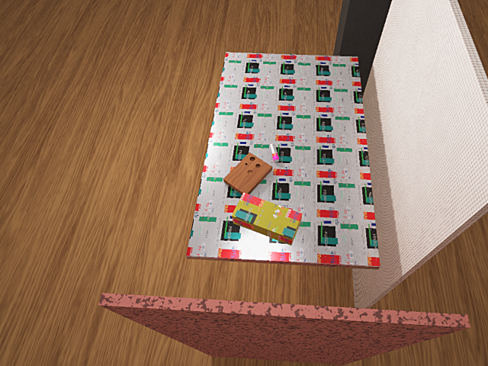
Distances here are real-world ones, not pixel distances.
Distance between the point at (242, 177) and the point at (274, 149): 15.9 cm
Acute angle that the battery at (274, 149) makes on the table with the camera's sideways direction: 80 deg
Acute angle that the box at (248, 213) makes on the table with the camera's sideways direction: 25 deg
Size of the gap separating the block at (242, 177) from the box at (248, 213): 1.2 cm
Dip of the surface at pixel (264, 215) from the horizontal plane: 0 deg
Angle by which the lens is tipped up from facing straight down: 31 deg
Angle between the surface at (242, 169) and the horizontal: 0 deg
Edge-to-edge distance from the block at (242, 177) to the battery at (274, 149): 2.6 cm
